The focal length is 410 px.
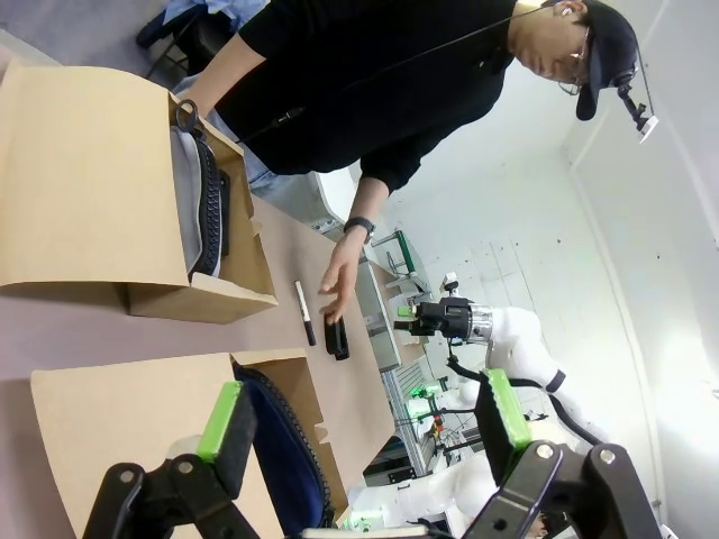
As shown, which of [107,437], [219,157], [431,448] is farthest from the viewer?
[431,448]

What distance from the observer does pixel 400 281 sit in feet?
7.51

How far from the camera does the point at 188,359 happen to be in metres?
0.32

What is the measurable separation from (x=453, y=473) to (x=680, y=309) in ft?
7.44

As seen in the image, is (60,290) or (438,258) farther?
(438,258)

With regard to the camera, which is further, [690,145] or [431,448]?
[431,448]

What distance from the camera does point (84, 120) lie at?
0.29m

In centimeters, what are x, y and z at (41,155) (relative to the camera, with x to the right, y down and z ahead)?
(-26.8, -10.1, 25.7)

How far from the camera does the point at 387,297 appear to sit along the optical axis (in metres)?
2.10

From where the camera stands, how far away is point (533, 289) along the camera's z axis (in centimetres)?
314.7

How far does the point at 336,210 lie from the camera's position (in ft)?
4.71

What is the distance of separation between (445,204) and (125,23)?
9.180 feet

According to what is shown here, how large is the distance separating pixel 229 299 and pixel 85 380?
206 mm

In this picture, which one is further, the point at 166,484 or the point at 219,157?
the point at 219,157

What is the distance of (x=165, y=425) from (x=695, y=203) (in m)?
2.64

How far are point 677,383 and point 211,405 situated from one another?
125.42 inches

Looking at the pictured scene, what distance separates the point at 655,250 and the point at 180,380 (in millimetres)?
2993

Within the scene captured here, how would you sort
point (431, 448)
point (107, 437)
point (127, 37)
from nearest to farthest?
point (107, 437)
point (127, 37)
point (431, 448)

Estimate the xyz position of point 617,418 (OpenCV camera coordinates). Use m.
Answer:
(2.124, 1.176, 2.741)

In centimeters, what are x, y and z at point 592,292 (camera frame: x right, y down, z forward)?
(193.1, 14.1, 299.5)

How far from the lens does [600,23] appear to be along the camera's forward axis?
507 mm

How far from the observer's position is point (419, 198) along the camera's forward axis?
3.51 metres

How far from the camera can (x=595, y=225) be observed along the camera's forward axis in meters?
3.05
